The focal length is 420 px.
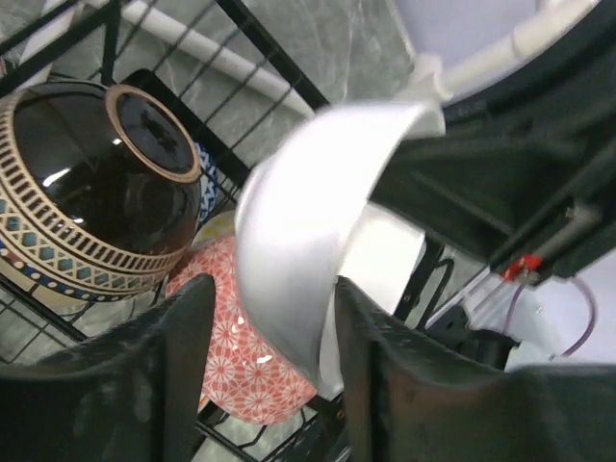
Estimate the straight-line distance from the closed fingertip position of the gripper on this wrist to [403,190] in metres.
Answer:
0.076

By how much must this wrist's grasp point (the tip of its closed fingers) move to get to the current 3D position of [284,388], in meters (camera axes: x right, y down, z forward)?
(0.000, 0.060, 0.057)

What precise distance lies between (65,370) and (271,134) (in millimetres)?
496

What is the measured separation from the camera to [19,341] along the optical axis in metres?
0.374

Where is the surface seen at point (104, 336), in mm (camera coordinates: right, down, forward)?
(-44, 23, 88)

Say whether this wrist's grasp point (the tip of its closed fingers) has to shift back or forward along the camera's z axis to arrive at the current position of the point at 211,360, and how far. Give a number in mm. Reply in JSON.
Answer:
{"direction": "forward", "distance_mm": 48}

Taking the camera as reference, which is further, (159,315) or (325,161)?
(325,161)

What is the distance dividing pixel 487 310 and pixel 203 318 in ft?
2.177

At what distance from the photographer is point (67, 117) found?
6.22 inches

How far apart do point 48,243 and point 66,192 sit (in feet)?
0.071

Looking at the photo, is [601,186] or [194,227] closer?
[601,186]

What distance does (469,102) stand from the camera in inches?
6.60

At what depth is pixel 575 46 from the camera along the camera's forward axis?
5.65 inches

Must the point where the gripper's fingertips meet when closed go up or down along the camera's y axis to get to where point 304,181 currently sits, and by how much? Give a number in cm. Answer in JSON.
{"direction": "up", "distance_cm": 3.3}

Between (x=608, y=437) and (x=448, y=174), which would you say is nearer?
(x=608, y=437)

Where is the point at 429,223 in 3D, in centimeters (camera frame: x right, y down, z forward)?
(5.5, -0.3, 19.1)

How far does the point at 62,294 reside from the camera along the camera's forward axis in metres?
0.172

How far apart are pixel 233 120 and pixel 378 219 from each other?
0.361m

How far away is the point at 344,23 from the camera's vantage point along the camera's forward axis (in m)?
0.621

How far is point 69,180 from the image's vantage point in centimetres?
15.4

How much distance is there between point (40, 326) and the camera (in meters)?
0.382

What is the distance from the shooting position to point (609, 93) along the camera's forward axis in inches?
5.00

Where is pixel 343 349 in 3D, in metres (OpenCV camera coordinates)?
(0.011, 0.039, 0.137)

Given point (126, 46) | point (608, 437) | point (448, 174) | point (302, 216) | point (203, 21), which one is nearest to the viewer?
point (608, 437)

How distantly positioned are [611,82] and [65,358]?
161mm

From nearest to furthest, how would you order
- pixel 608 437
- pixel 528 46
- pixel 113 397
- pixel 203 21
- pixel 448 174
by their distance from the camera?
1. pixel 608 437
2. pixel 113 397
3. pixel 448 174
4. pixel 528 46
5. pixel 203 21

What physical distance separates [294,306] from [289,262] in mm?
14
